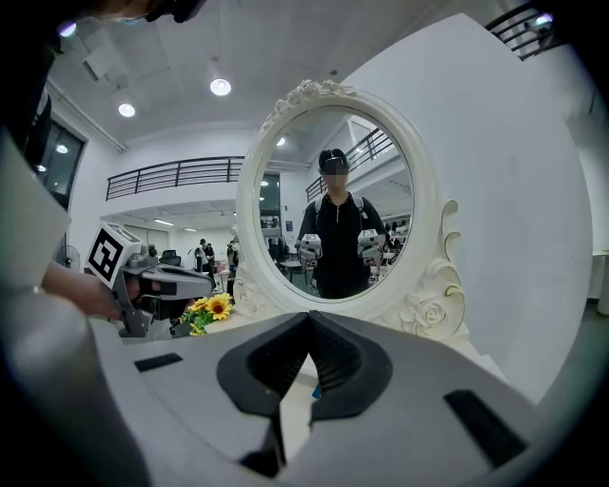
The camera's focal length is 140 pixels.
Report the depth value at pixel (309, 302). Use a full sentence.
The picture puts pixel (309, 302) at a depth of 35.8 cm.
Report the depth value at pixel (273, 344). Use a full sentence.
The picture puts pixel (273, 344) at a depth of 6.3 cm.
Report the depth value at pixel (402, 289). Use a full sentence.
The picture puts pixel (402, 289) at a depth of 25.0 cm.
